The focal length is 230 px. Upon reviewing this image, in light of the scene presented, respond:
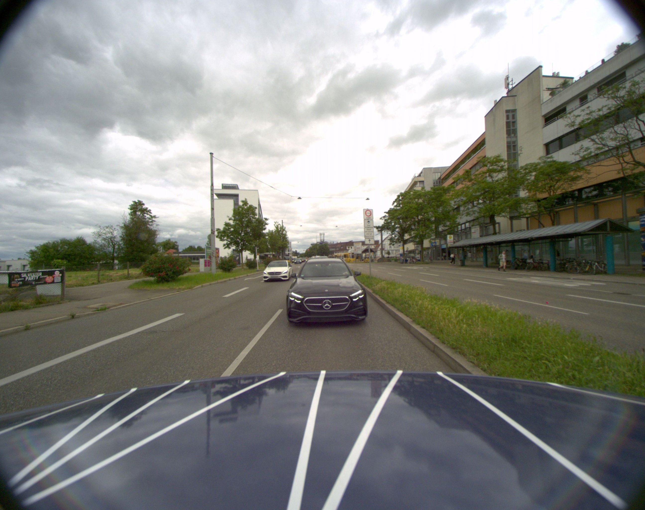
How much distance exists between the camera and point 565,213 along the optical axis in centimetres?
2544

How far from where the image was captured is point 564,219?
25.5 metres

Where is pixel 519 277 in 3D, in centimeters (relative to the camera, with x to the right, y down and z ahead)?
(1425, 145, 1647)

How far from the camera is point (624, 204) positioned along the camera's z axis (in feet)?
62.2

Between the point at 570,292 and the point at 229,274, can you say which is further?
the point at 229,274

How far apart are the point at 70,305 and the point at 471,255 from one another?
43.8 m

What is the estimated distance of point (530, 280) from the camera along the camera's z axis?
49.9 feet

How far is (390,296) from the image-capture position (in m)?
7.53

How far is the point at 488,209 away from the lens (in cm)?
2384

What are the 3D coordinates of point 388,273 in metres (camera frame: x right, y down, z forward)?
(5.80, 1.44, 20.43)

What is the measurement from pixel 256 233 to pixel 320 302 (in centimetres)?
2343

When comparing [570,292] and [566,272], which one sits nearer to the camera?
[570,292]

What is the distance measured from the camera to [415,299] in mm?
6008

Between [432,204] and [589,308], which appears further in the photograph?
[432,204]

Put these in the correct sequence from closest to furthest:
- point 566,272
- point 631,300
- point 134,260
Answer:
point 631,300
point 566,272
point 134,260

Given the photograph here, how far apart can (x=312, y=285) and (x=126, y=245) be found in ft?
177

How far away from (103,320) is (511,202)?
28861 mm

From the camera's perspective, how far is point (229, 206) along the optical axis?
7254 centimetres

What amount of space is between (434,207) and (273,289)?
101ft

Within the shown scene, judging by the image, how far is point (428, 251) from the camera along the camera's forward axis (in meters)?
60.2

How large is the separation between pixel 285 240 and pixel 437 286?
44.2 m

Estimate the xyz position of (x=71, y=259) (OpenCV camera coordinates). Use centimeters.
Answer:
(-4122, 30, 3694)

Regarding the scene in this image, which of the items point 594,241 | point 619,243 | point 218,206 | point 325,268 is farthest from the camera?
point 218,206
